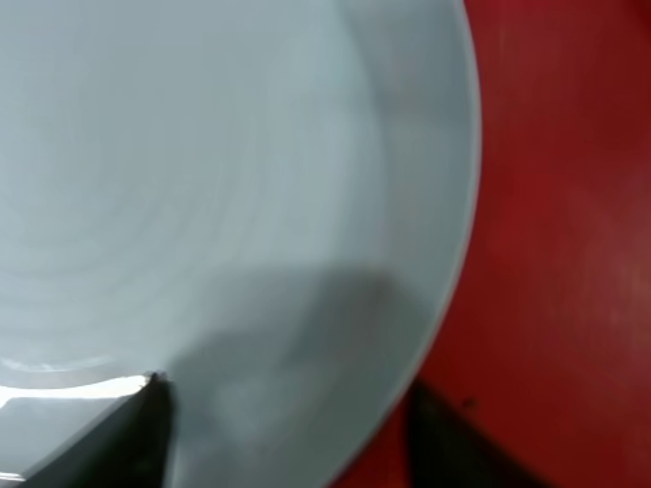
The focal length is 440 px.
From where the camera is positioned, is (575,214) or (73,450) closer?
(73,450)

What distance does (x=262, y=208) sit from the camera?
9.7cm

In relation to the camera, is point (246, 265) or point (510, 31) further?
point (510, 31)

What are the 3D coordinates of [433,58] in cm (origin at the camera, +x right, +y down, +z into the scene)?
(2.2, -3.7, 9.1)

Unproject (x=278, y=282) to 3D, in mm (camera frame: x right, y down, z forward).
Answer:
(-10, 8, 95)

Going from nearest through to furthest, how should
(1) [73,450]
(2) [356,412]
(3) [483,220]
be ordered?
(1) [73,450]
(2) [356,412]
(3) [483,220]

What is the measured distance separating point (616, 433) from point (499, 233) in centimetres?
5.7

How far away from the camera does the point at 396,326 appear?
0.291 ft

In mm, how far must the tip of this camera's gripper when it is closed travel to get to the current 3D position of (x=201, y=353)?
21

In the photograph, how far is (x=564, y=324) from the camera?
11.5cm

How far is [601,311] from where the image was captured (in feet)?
0.380

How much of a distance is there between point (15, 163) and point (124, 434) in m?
0.074

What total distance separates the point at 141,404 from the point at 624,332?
11.5 centimetres

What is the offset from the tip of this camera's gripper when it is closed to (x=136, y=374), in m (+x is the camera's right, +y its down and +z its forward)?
(-0.034, -0.004, 0.002)

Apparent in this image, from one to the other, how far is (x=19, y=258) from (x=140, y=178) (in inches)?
1.39

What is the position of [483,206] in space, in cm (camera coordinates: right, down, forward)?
(4.0, -0.9, 11.4)

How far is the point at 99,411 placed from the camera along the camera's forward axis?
97 millimetres

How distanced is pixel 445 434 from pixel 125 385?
70 millimetres

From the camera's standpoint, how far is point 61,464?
5.8 cm

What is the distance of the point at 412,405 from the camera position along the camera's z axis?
0.086m

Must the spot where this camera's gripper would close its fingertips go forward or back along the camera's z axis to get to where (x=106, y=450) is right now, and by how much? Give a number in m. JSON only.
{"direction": "back", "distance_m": 0.034}

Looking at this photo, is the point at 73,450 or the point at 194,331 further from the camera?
the point at 194,331

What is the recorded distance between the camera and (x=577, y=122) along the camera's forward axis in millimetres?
119

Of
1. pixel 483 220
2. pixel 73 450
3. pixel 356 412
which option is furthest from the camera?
pixel 483 220

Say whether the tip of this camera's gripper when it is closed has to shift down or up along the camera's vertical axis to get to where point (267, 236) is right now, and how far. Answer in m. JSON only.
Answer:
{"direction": "up", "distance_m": 0.036}

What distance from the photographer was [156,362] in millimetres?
96
